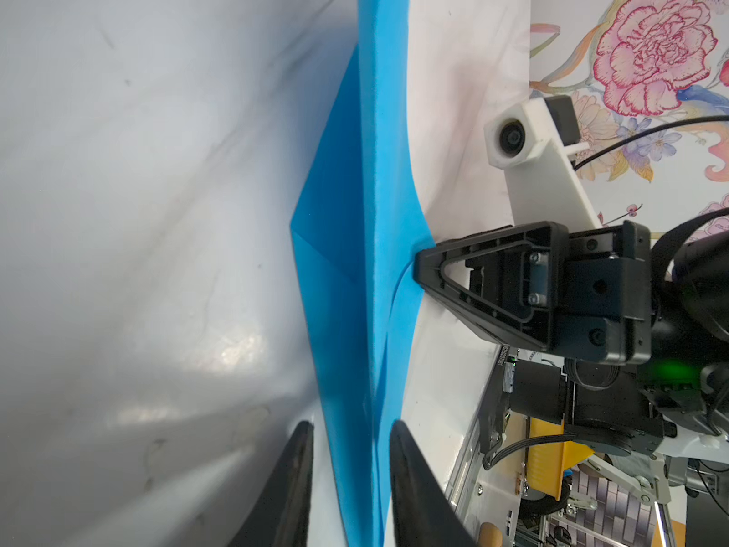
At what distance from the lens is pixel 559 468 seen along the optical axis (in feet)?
2.400

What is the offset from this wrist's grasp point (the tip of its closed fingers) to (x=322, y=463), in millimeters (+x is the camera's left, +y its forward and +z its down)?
(11, 19, 17)

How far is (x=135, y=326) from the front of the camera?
0.059 metres

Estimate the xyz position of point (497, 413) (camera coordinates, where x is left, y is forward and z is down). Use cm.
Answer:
(-15.2, 36.1, 14.9)

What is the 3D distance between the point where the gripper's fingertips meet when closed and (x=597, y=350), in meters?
0.125

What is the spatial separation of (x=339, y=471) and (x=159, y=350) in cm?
8.4

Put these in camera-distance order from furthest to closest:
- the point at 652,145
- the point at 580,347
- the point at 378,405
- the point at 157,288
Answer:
the point at 652,145, the point at 580,347, the point at 378,405, the point at 157,288

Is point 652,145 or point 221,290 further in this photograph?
point 652,145

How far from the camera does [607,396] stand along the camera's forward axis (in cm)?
32.8

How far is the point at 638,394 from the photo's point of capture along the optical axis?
314 mm

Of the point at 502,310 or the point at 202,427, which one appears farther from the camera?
the point at 502,310

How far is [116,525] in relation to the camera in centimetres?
5.9

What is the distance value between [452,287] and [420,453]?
9.7 cm

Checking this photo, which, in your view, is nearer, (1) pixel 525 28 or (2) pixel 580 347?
(2) pixel 580 347

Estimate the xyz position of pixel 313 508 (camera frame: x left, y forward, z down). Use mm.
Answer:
(19, 111, 79)

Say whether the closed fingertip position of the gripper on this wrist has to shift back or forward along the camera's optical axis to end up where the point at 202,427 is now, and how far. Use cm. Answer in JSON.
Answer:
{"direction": "back", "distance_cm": 2.2}

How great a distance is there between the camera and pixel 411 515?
0.067 m

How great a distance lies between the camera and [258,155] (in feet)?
0.254

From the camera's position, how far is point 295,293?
95 mm

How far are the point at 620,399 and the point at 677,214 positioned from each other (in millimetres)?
379

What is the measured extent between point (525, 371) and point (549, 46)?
50.1cm

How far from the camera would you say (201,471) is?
0.242 feet

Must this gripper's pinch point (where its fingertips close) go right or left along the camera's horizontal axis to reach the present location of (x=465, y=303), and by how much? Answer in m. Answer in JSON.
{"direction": "right", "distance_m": 0.058}

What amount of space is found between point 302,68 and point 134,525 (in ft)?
0.366

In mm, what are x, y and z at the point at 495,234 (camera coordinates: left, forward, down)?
(-70, 168, -20)

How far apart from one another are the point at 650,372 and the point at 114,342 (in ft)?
1.024

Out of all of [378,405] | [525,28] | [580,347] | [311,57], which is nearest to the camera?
[311,57]
